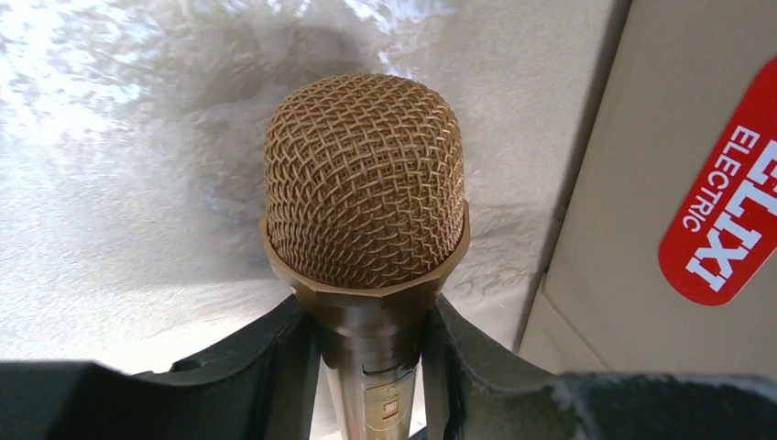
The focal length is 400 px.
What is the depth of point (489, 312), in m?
0.228
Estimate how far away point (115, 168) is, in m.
0.100
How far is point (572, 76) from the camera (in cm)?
14.0
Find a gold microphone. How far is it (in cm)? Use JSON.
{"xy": [365, 222], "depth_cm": 8.7}
